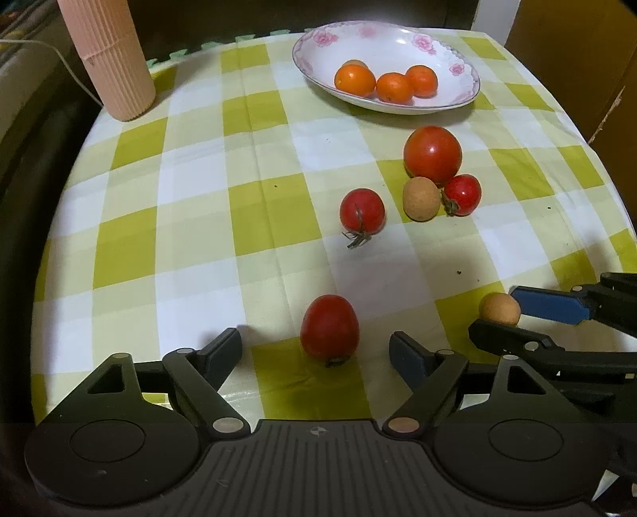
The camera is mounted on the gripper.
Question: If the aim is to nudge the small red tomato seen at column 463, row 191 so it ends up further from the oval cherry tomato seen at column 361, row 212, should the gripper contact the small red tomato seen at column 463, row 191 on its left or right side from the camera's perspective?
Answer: Left.

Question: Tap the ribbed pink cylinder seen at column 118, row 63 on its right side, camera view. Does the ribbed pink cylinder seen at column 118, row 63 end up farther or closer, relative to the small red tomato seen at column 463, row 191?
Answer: Farther.

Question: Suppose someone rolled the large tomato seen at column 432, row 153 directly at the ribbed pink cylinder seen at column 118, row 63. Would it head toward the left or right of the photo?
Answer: Left.

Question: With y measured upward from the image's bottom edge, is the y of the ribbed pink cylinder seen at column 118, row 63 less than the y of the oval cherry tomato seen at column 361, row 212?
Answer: No.

